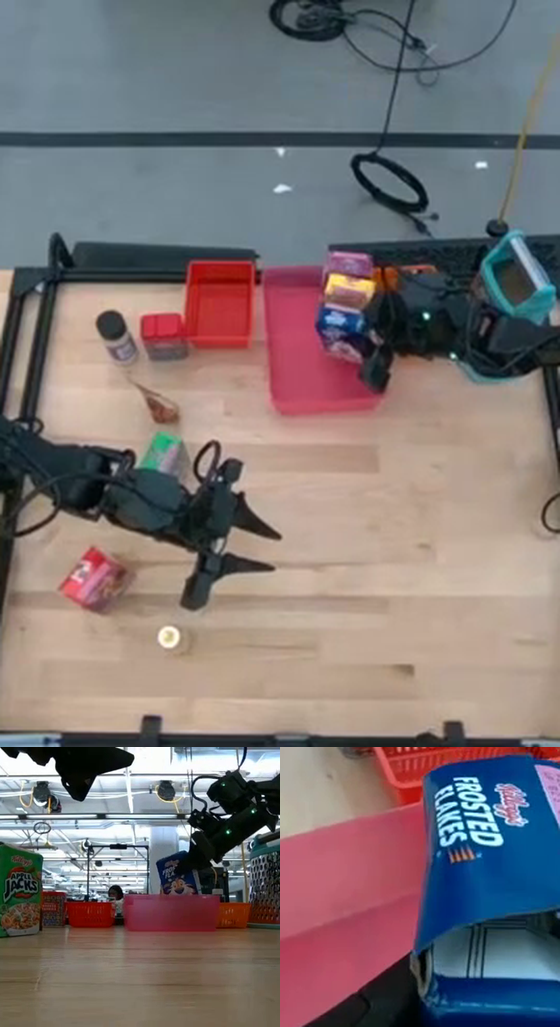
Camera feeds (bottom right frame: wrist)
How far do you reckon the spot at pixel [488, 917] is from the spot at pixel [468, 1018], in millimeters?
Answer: 15 millimetres
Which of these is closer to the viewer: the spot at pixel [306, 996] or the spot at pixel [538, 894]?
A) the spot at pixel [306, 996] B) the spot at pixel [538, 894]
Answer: B
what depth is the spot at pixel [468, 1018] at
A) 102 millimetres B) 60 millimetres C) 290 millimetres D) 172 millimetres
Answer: B
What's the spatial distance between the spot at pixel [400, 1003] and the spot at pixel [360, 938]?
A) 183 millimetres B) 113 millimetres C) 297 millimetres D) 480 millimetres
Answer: A
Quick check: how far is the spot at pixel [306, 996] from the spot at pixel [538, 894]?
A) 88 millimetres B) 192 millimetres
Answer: B
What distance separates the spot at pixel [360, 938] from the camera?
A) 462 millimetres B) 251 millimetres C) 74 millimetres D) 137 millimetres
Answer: B
